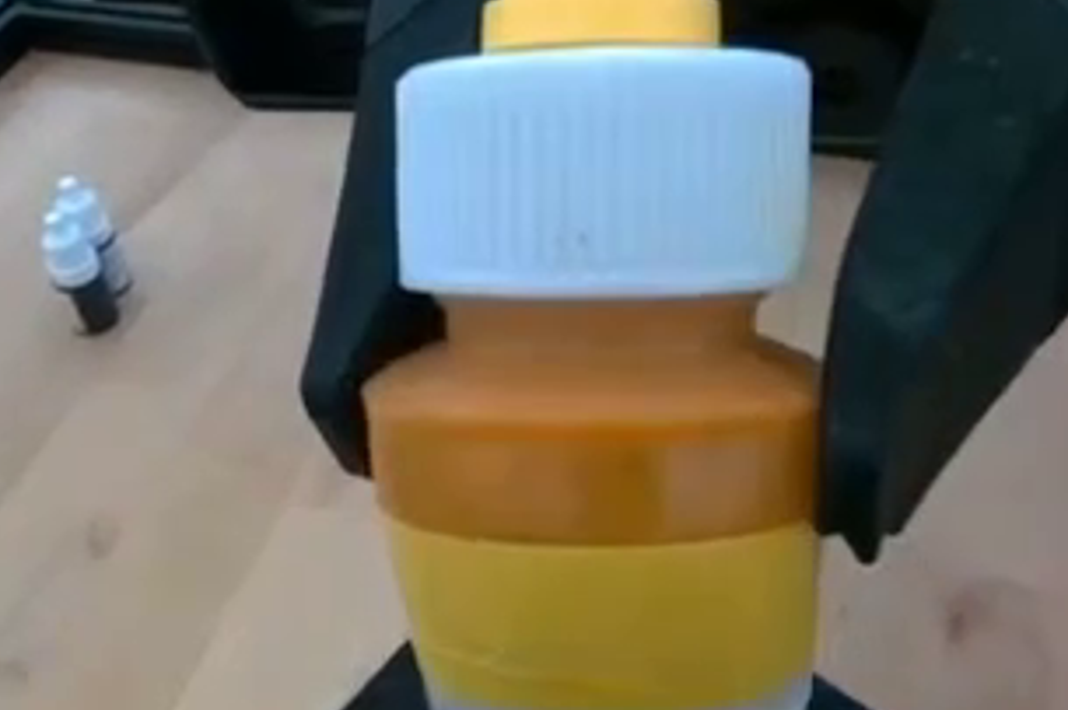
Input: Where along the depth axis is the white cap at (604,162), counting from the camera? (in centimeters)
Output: That's 6.4 centimeters.
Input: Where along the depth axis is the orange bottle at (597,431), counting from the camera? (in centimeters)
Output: That's 6.4 centimeters.
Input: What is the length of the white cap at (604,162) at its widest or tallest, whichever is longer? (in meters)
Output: I make the white cap at (604,162) about 0.025 meters.
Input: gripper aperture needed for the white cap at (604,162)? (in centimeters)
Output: Probably around 1.3 centimeters.
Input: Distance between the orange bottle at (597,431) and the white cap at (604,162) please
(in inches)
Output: I'd say 0.6 inches.
